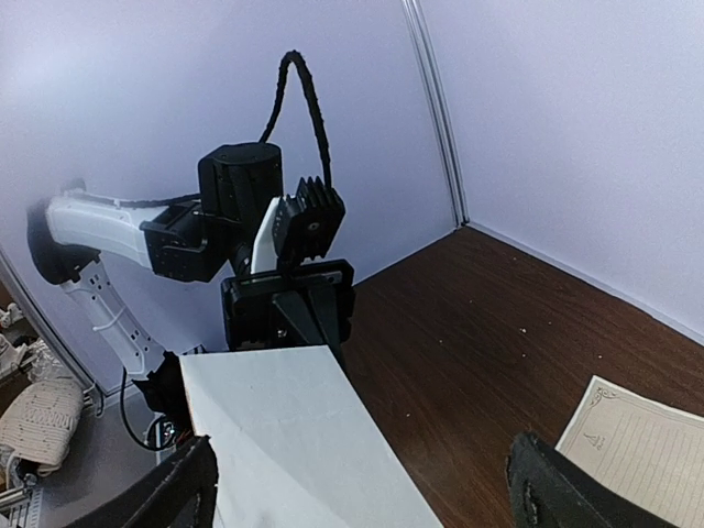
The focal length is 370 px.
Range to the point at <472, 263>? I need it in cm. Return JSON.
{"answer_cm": 76.7}
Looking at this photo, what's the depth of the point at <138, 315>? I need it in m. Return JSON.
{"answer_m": 0.700}
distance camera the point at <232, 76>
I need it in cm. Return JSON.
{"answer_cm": 61.4}
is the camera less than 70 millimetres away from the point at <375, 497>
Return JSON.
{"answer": false}
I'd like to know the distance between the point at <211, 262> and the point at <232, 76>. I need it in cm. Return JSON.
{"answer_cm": 46.0}
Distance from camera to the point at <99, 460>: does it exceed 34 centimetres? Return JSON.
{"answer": true}
